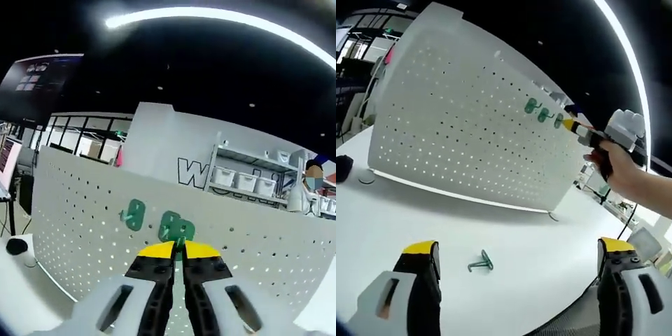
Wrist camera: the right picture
Query: which is deeper point (614, 252) or the white perforated mounting plate at (453, 133)
Result: white perforated mounting plate at (453, 133)
Query: What's the camera's distance to the loose green hook at (482, 264)? Use cm.
Result: 23.3
Query: 70 cm — is point (440, 179) closer than that to the camera? (Y/N)
Result: Y
Query: Estimate how far from the lens point (412, 117) is. Use cm.
Result: 27.0
Query: Depth to point (526, 291), please. Use cm.
Result: 20.5
Query: Compare the depth of point (556, 91) and point (624, 263); which is closer to the camera?
Result: point (624, 263)
